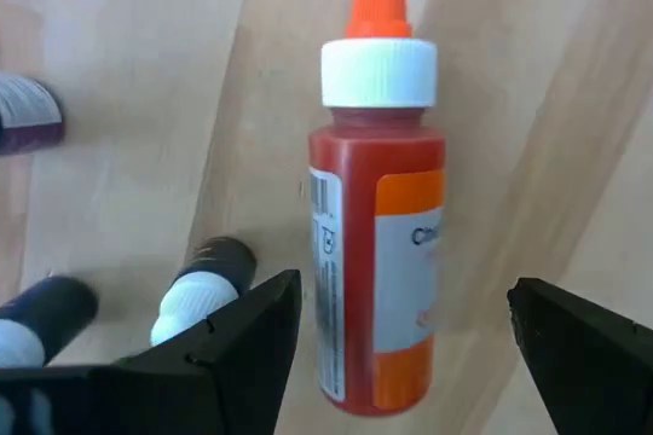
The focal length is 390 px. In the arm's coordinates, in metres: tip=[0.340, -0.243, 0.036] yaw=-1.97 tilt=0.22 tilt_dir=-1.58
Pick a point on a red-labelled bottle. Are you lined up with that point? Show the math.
Red-labelled bottle: at (375, 151)
Where the gripper would land: (410, 289)
Error right in the image ≈ -0.012 m
Error up in the image ≈ 0.039 m
Image right, in the arm's axes = (cos(yaw), sin(yaw)) = (cos(-1.97), sin(-1.97)) = (-0.389, -0.921)
Image up, in the arm's axes = (-sin(yaw), cos(yaw)) = (0.921, -0.389)
Move = error right * image right + error up * image up = -0.012 * (-0.389, -0.921) + 0.039 * (0.921, -0.389) = (0.041, -0.004) m
Target = tip + move = (0.340, -0.243) + (0.041, -0.004) = (0.381, -0.247) m
Length of the move = sqrt(0.041^2 + (-0.004)^2) = 0.041 m
Lined up (within 0.02 m)? 0.041 >= 0.02, so no
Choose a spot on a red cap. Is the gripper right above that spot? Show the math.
Red cap: at (377, 22)
Where the gripper would land: (410, 289)
Error right in the image ≈ -0.010 m
Error up in the image ≈ 0.066 m
Image right, in the arm's axes = (cos(yaw), sin(yaw)) = (cos(-1.97), sin(-1.97)) = (-0.389, -0.921)
Image up, in the arm's axes = (-sin(yaw), cos(yaw)) = (0.921, -0.389)
Move = error right * image right + error up * image up = -0.010 * (-0.389, -0.921) + 0.066 * (0.921, -0.389) = (0.065, -0.016) m
Target = tip + move = (0.340, -0.243) + (0.065, -0.016) = (0.405, -0.259) m
Length of the move = sqrt(0.065^2 + (-0.016)^2) = 0.067 m
Lined up (within 0.02 m)? 0.067 >= 0.02, so no
